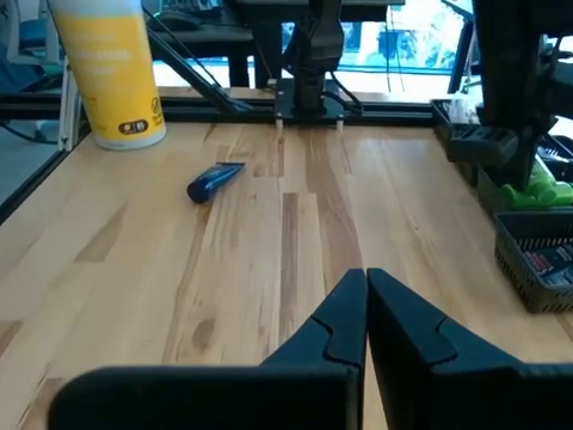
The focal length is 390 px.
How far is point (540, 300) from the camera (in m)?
0.360
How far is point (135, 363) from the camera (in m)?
0.311
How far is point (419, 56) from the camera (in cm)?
347.0
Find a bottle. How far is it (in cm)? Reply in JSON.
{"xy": [102, 25], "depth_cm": 48.2}
